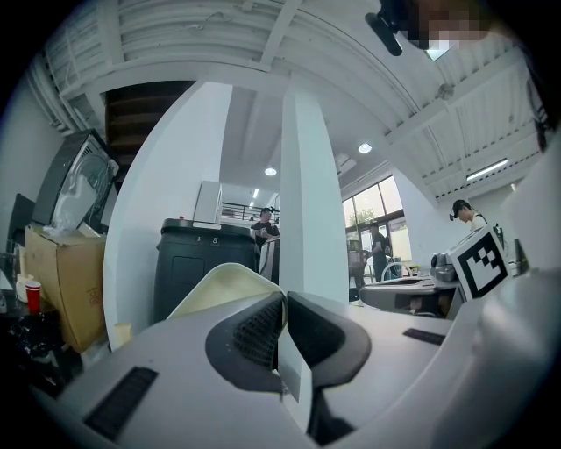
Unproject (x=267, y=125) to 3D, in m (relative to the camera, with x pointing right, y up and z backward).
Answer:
(-0.442, 3.043, -3.442)

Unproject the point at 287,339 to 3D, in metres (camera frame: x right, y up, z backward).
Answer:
(0.019, -0.460, -0.437)

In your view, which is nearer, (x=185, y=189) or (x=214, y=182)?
(x=185, y=189)

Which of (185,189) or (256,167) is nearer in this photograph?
(185,189)

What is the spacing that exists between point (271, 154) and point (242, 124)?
1.46m

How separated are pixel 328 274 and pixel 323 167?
461mm

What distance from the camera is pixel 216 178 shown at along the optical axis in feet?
9.08

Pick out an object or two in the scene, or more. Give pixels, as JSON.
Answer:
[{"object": "cream shell", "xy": [220, 288]}]

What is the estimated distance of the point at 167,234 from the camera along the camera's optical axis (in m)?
0.54

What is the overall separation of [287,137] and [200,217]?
1447 millimetres

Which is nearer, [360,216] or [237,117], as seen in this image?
[237,117]

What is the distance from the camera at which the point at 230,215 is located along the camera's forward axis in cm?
552.0

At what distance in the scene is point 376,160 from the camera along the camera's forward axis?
13.670 ft

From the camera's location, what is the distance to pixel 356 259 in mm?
1621

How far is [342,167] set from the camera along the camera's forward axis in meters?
4.98

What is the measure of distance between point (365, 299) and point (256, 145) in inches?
194.94

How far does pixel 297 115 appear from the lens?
2.047 feet

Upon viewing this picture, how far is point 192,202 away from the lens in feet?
4.64
